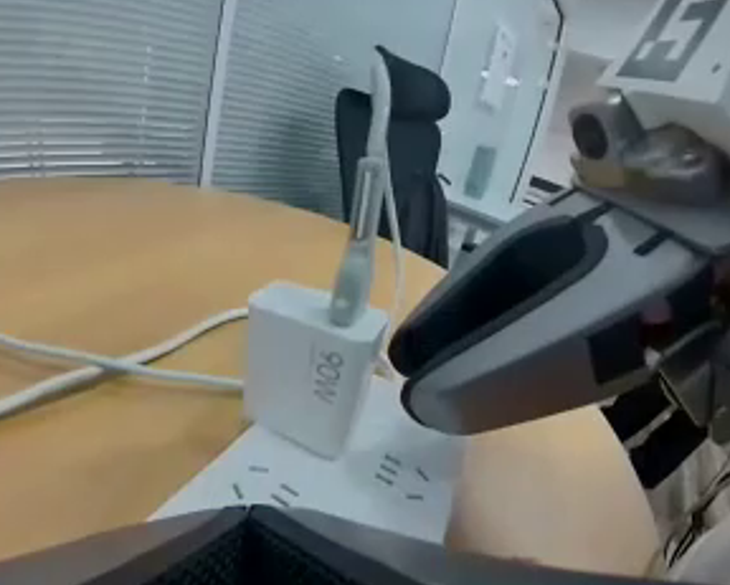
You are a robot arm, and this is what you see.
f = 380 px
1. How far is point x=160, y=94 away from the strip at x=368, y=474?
88.5 centimetres
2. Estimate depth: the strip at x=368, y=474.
15.2 centimetres
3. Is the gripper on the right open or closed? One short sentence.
The gripper on the right looks closed or nearly closed, with its fingertips close together.
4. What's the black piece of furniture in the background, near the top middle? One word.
Chair
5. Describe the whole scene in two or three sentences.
A white charger with a cable plugged into its top sits on a white power strip on a round wooden table. A grey and black robot gripper reaches in from the right, and part of another dark gripper or jaw shows along the bottom edge. Behind the table are a black office chair, window blinds and glass panels.
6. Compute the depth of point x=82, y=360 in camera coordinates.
16.6 centimetres
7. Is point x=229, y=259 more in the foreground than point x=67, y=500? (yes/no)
No
